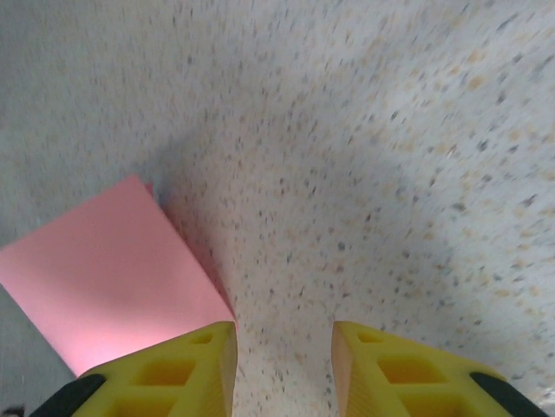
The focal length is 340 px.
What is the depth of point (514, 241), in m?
0.115
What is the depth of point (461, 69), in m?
0.123
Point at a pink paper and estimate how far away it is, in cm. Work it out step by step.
Position in the image: (107, 280)
Endpoints: (38, 329), (185, 246)
Size in pixels = sqrt((185 - 38)^2 + (329 - 246)^2) = 169 px
True size: about 8.2 cm
Depth = focal length * true size / size in pixels = 340 * 8.2 / 169 = 16.5 cm
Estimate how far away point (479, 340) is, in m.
0.122
